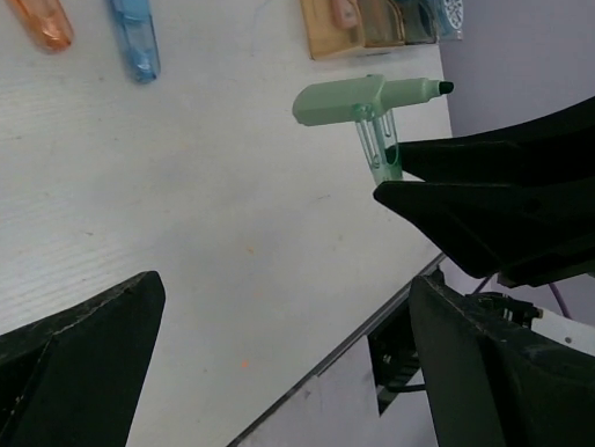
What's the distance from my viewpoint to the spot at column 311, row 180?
The spot at column 311, row 180 has a depth from the camera of 45.1 centimeters.
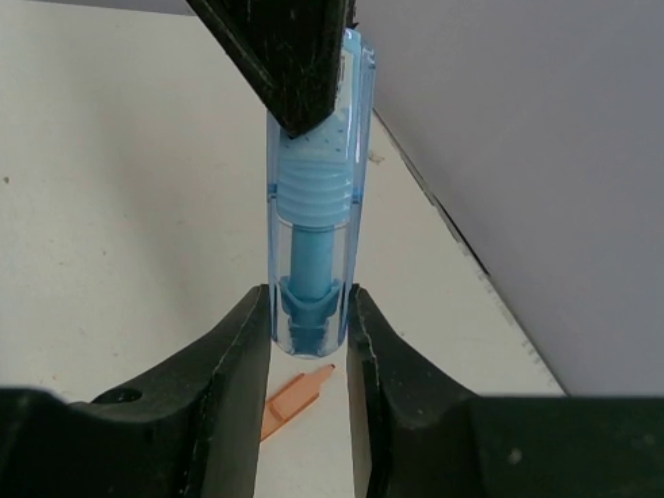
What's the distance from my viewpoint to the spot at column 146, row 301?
The spot at column 146, row 301 has a depth from the camera of 45.8 centimeters.
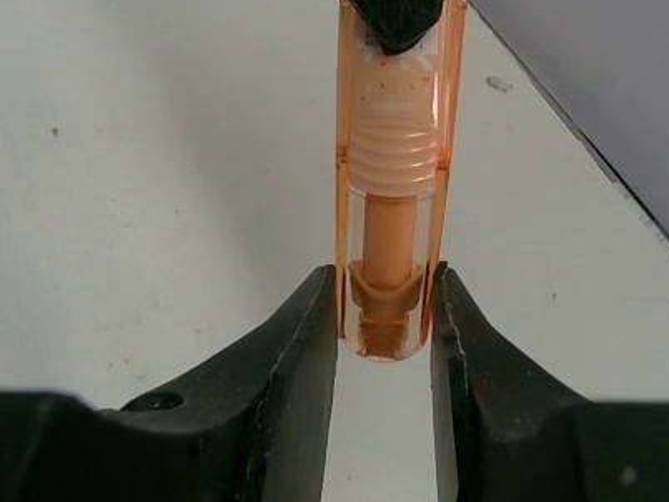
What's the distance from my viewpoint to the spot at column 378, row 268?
The spot at column 378, row 268 has a depth from the camera of 13.8 centimeters.
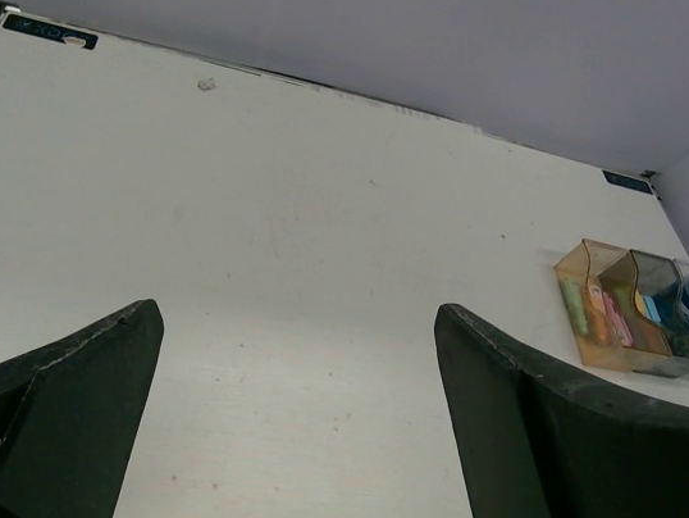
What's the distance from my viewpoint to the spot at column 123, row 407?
The spot at column 123, row 407 has a depth from the camera of 12.0 centimeters.
